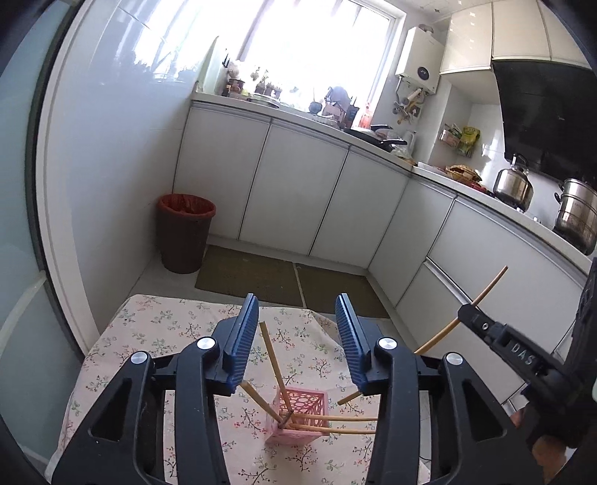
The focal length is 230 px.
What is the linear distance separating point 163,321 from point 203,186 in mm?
788

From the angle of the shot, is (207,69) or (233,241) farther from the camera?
(233,241)

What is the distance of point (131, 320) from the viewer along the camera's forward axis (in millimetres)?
370

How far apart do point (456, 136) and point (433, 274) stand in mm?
1060

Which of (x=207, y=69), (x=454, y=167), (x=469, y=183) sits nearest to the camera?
(x=207, y=69)

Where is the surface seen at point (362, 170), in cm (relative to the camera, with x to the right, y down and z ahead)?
(32.3, -37.5, 111.0)

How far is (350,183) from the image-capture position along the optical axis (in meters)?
1.135

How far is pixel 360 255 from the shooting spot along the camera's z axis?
135.9 cm

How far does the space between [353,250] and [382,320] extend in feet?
1.454

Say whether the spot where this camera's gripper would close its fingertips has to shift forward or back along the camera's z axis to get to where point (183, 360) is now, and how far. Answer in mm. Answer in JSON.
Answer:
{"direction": "back", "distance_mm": 64}

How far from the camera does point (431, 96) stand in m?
1.308

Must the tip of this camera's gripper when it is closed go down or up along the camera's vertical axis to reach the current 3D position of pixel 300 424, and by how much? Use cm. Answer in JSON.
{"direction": "down", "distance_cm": 21.2}

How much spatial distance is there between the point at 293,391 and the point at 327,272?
109.9cm

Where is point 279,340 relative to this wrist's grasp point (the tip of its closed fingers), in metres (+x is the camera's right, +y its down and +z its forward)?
(-0.043, 0.179, 0.350)

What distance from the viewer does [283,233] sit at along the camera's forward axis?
122.4 centimetres

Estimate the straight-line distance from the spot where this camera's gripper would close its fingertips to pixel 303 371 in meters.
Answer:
0.379

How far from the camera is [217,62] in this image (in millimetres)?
868

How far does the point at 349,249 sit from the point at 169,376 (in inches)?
51.61

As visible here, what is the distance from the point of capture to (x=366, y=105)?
1.506 metres

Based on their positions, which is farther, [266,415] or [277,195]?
[277,195]

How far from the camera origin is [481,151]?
113.2 centimetres

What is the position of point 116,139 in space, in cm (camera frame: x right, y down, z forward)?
(-47.2, -26.9, 40.7)

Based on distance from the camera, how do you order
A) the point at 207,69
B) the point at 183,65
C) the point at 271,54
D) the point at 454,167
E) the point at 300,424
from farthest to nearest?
the point at 271,54, the point at 454,167, the point at 207,69, the point at 183,65, the point at 300,424

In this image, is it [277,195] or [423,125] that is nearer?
[277,195]

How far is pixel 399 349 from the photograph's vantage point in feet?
0.243

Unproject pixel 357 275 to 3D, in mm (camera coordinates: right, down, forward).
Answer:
(378, 202, 1448)

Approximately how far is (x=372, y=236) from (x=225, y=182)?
86.4 centimetres
